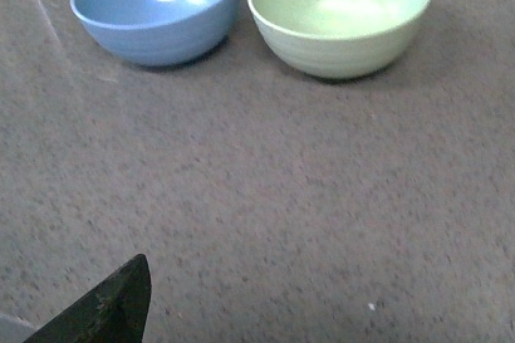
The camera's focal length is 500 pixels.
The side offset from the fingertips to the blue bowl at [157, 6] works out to 6 inches left.
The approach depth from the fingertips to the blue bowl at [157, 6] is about 15 inches.
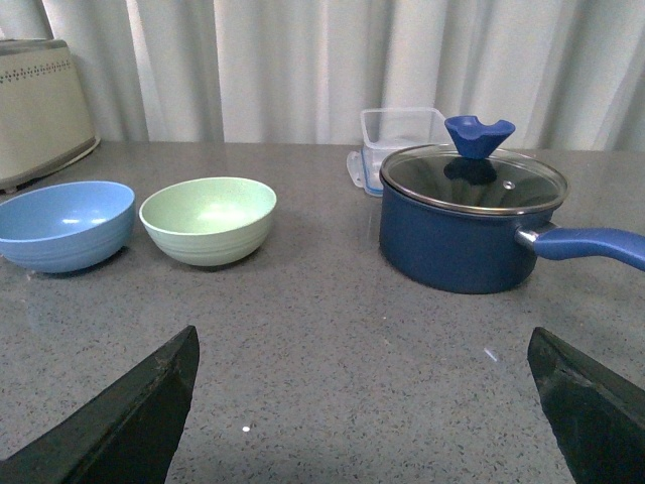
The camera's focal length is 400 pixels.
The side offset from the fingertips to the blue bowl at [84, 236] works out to 9 inches left.
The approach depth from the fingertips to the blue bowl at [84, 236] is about 9 inches.
